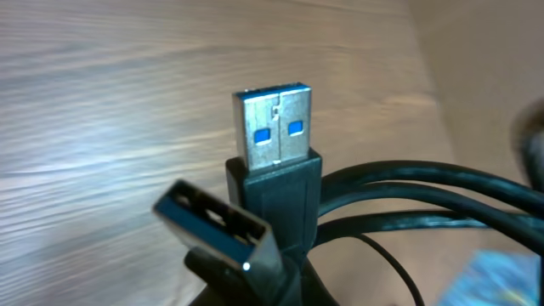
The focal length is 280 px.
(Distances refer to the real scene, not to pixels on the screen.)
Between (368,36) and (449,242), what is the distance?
500 millimetres

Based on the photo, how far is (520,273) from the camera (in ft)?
2.606

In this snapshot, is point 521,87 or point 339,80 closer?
point 339,80

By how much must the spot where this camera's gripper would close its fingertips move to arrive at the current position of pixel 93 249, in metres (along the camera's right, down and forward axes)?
(-0.172, 0.059, 0.168)

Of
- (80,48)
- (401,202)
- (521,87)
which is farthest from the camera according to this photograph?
(521,87)

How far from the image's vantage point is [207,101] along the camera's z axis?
1.181ft

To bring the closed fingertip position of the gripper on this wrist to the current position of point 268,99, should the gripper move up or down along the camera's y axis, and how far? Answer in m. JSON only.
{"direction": "up", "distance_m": 0.047}

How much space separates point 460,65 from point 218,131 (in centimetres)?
64.3

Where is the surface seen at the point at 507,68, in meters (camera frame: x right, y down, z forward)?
(0.518, -0.188, 0.603)

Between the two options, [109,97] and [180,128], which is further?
[180,128]

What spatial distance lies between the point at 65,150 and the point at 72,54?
101 mm

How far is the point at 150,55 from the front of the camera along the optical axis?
33.0cm

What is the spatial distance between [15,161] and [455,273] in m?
0.784

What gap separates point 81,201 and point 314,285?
0.927ft

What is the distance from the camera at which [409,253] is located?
535mm

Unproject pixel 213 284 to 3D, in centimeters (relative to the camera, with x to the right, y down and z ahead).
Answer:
(-1.3, 2.9, 6.2)

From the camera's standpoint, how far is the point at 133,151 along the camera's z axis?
11.81 inches

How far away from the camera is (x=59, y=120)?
26.8cm

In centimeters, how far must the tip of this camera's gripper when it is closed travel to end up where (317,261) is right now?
34.5

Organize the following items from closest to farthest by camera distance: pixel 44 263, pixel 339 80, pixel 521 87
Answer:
pixel 44 263
pixel 339 80
pixel 521 87

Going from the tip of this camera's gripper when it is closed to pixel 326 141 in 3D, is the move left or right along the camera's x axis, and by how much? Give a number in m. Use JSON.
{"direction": "right", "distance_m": 0.092}

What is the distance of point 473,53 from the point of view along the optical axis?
643 mm

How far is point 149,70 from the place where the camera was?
326mm

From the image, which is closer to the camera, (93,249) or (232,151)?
(93,249)

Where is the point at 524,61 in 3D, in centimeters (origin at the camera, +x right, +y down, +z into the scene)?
(53.1, -19.5, 57.9)

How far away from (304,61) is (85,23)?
0.315 meters

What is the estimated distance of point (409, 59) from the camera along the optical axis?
68.6 cm
